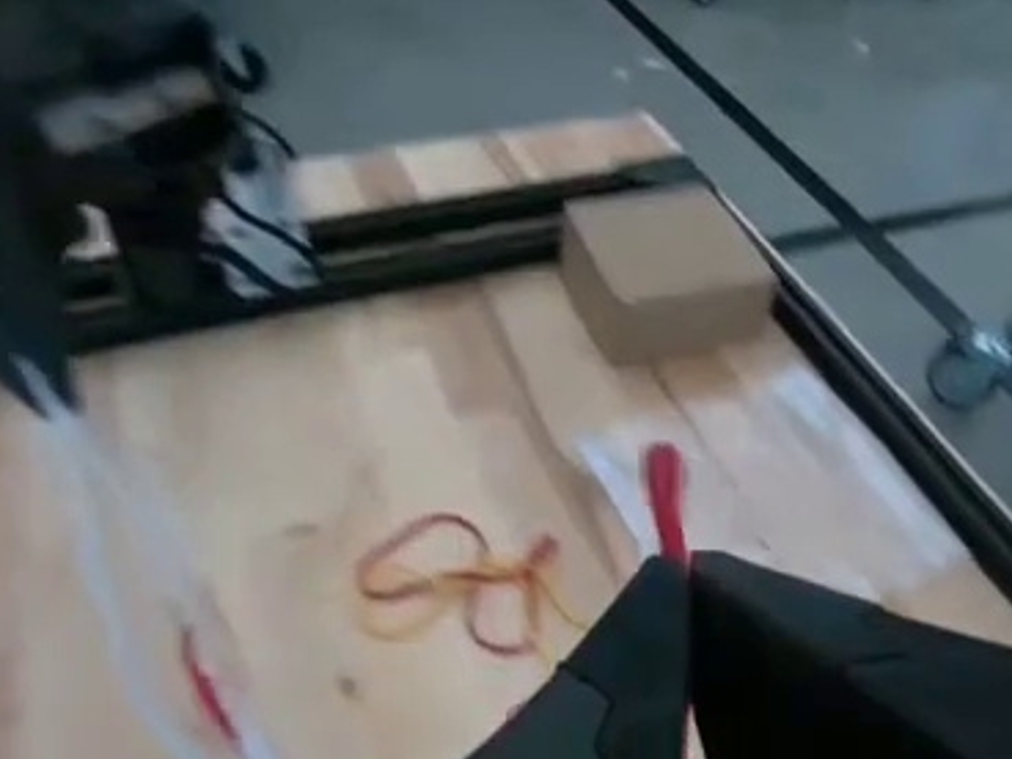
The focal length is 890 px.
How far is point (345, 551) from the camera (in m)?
0.449
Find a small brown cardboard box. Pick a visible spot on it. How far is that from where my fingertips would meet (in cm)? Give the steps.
Where the fingertips would meet: at (684, 585), depth ≈ 10.9 cm
Small brown cardboard box: at (661, 268), depth ≈ 54.7 cm
Ahead = object depth − fingertip depth = 54.7 − 10.9 = 43.8 cm
Right of the fingertips ≈ 2.8 cm
Down from the fingertips ≈ -12.0 cm
Straight-line distance = √(ahead² + right² + down²) = √(43.8² + 2.8² + (-12.0)²) = 45.5 cm
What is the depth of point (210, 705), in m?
0.388
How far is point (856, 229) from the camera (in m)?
1.995
